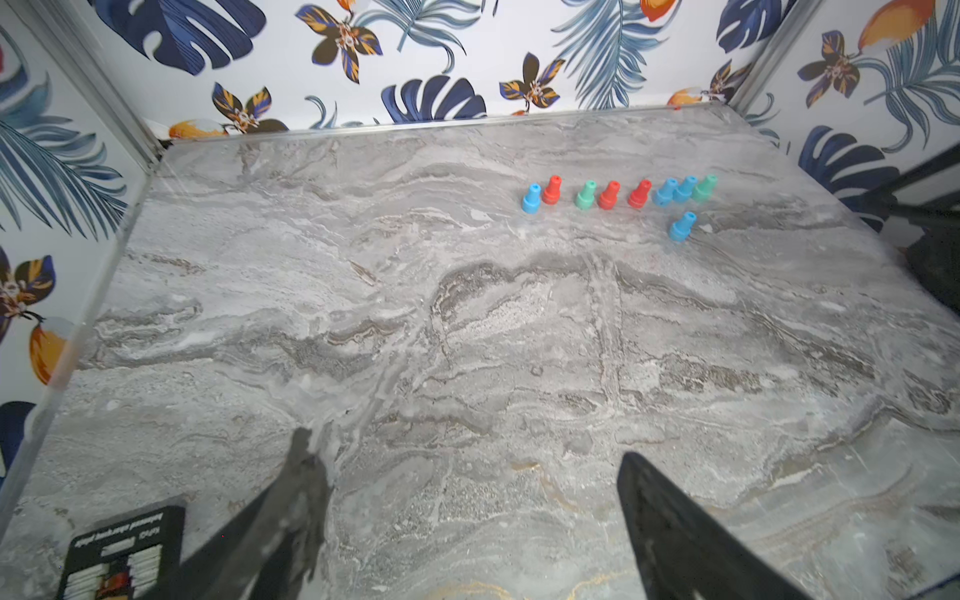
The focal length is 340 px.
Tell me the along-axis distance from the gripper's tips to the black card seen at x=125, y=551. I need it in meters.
about 0.078m
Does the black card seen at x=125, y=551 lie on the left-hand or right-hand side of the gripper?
left
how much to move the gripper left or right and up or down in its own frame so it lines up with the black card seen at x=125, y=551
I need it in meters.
left by 0.260m / down by 0.195m
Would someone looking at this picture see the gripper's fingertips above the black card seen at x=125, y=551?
yes
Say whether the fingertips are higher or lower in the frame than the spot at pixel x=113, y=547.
higher
